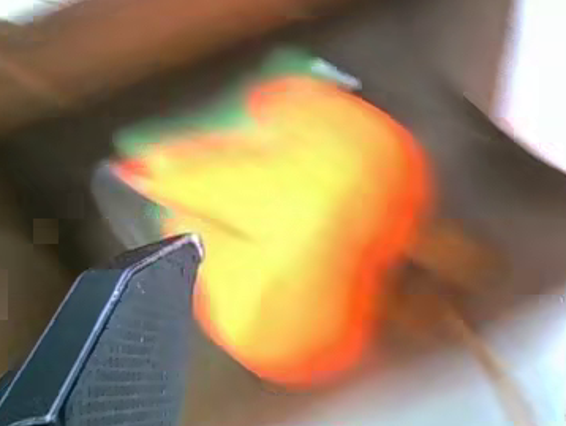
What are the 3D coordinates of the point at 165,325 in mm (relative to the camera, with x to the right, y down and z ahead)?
(-17, 16, 93)

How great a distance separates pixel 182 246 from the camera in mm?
105

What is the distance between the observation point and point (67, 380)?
0.067 meters

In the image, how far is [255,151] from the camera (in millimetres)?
204

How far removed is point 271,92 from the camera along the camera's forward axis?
0.724 feet

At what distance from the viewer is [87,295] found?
8.1 cm

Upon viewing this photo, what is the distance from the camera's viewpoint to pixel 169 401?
9.2 centimetres

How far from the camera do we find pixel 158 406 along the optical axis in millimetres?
87

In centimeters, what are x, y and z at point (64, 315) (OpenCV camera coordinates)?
(-2.6, 1.2, 7.7)

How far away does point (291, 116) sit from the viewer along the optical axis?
0.207 m

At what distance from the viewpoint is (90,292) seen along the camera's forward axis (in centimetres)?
8.1

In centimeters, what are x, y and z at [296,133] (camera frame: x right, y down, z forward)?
(0.5, -2.6, 20.5)
